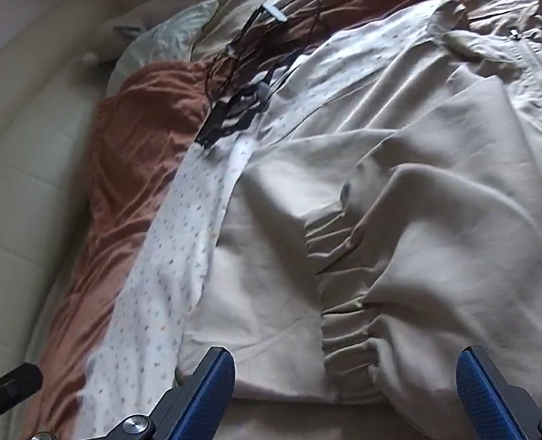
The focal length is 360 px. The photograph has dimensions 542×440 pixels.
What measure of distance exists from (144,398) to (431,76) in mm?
399

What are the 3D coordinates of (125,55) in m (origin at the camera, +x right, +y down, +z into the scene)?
(-0.434, -0.471, 0.902)

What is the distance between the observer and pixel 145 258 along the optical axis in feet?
1.584

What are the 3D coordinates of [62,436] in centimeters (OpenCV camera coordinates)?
(-32.7, 29.5, 39.3)

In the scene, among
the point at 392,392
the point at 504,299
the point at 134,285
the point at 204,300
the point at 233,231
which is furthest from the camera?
the point at 134,285

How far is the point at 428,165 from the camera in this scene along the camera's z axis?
16.4 centimetres

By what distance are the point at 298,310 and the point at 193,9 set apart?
85.8 centimetres

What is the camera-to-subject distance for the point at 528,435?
52 millimetres

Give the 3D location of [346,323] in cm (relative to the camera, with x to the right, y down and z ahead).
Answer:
(3.6, 5.0, 16.6)

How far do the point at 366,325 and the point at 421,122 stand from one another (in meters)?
0.117

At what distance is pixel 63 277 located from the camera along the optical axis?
0.802 meters

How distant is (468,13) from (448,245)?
13.04 inches

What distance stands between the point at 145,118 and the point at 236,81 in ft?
0.770

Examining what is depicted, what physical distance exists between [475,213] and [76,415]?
1.696ft

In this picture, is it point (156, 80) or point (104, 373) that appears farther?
point (156, 80)

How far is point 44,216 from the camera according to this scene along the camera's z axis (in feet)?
2.622

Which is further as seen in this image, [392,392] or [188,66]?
[188,66]

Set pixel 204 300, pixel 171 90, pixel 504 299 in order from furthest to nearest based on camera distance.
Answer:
pixel 171 90, pixel 204 300, pixel 504 299

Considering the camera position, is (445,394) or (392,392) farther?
(392,392)

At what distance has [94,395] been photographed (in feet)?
1.237

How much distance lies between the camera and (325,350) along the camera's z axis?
173 mm

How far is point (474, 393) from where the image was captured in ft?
0.264

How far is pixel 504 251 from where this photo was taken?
11.1 cm
